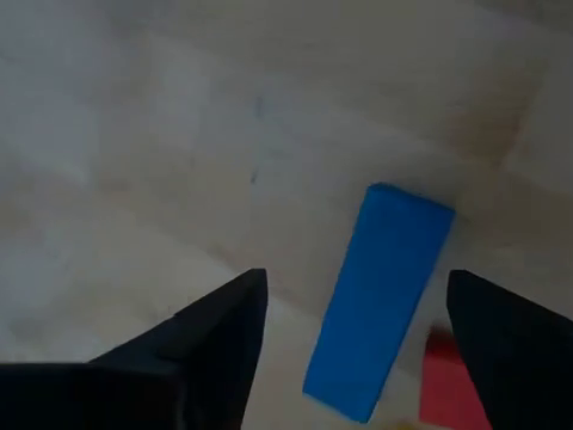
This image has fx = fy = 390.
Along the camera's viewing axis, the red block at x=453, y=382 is 5.0 in out.
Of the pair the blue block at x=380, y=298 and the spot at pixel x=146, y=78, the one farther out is the spot at pixel x=146, y=78.
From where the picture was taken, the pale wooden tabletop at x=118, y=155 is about 7.7 in away.
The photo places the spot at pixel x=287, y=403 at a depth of 7.1 in.
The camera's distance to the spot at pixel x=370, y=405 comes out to 5.6 in.
